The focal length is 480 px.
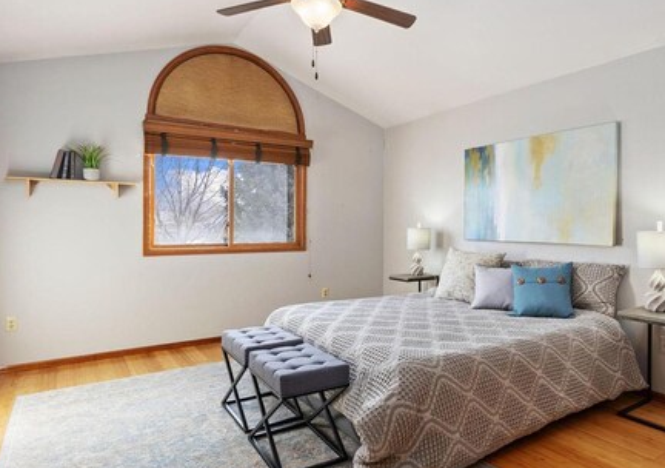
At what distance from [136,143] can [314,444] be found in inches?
123

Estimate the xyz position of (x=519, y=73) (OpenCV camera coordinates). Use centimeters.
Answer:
(153, -131, 378)

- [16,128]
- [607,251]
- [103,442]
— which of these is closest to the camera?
[103,442]

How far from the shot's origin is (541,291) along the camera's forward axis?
3.15 m

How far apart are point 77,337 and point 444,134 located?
379cm

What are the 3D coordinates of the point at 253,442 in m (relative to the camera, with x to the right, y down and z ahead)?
(-0.40, 1.08, 2.53)

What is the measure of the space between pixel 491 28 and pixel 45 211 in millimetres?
3747

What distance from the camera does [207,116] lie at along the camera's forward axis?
471 centimetres

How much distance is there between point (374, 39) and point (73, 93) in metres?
2.52

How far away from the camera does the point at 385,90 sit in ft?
15.8

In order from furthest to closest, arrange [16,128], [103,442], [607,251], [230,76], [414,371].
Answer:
[230,76] → [16,128] → [607,251] → [103,442] → [414,371]

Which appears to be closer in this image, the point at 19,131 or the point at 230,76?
the point at 19,131

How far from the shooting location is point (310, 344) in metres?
2.88

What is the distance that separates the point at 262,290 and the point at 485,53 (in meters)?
3.05

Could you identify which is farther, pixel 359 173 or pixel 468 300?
pixel 359 173

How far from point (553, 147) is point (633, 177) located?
26.5 inches

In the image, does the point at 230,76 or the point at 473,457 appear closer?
the point at 473,457

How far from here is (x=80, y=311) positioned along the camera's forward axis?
168 inches

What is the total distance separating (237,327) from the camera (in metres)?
4.87

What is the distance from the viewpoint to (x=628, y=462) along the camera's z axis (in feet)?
7.27

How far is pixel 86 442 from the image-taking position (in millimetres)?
2695

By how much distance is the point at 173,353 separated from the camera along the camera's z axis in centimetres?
444

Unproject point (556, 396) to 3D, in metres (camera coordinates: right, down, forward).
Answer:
(1.24, 0.90, 2.52)
